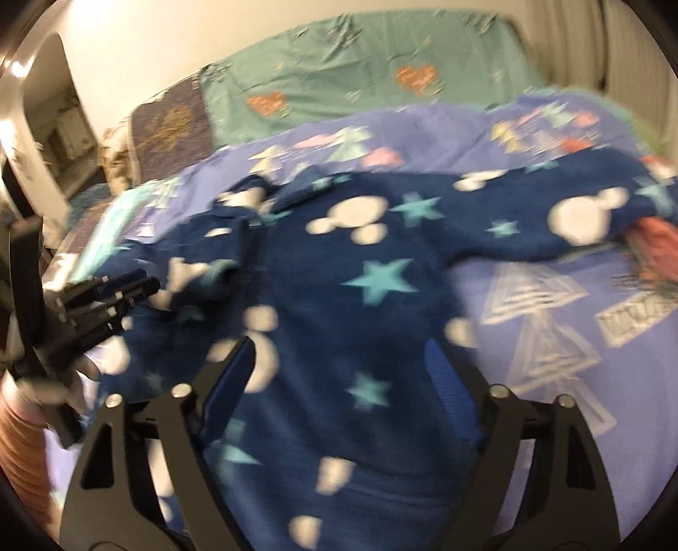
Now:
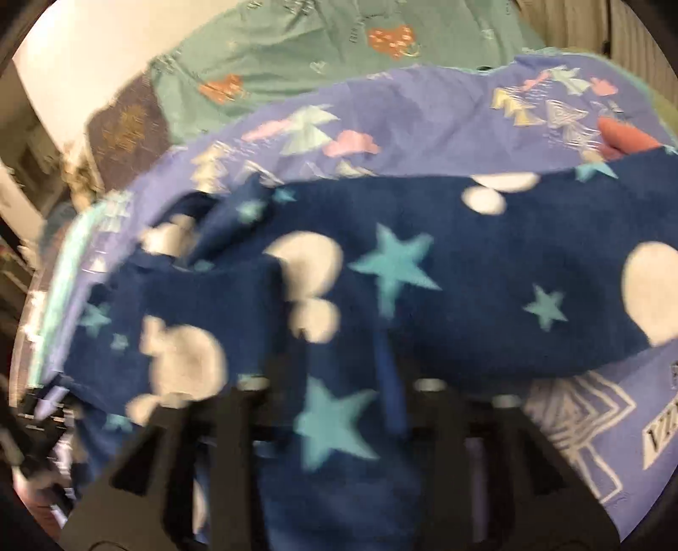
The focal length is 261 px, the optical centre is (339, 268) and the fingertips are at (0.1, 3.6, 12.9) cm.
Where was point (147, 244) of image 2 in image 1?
[228, 201]
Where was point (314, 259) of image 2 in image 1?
[368, 207]
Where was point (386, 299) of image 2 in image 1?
[411, 221]
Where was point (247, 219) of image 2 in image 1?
[321, 187]
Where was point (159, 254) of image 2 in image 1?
[241, 207]
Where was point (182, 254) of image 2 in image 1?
[264, 206]
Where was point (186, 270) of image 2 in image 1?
[269, 215]
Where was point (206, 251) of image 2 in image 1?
[287, 204]
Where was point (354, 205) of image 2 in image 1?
[391, 185]
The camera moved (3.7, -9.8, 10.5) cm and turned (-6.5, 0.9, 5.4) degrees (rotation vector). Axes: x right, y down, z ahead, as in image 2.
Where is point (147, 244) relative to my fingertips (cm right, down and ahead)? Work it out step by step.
In image 1: (228, 201)
Lens distortion: too large to triangulate
Depth by eye ~ 23.9 cm
Right of the camera ~ -22.1 cm
Down from the camera ~ -2.8 cm
Offset = (right, down, depth) - fingertips = (-22.1, -2.8, 23.9) - (0.1, 3.6, 12.9) = (-22.2, -6.4, 11.0) cm
Would closing now pinch that exact spot? no
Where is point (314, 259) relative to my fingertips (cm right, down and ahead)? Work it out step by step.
In image 1: (368, 207)
Lens distortion: small
Corrected for the turn = (368, 207) rotated by (6.5, -0.9, -5.4) degrees = (357, 173)
Shift in y = 173 - 259 = -86 px
Pixels from centre = 173 - 268 = -95 px
Depth = (focal length * move down - pixels from centre * move ahead) / shift = (261 * (-9.8) - (-95) * 10.5) / (-86) = (-2557.8 - (-997.5)) / (-86) = -1560.3 / (-86) = 18.1 cm
Right of the camera = (x - centre x) * depth / focal length = (314 - 339) * 18.1 / 261 = -1.7 cm
Down from the camera = (y - centre y) * depth / focal length = (259 - 268) * 18.1 / 261 = -0.6 cm
Offset = (right, down, depth) - fingertips = (-1.7, -0.6, 18.1) - (0.1, 3.6, 12.9) = (-1.8, -4.2, 5.2) cm
Would closing now pinch that exact spot? no
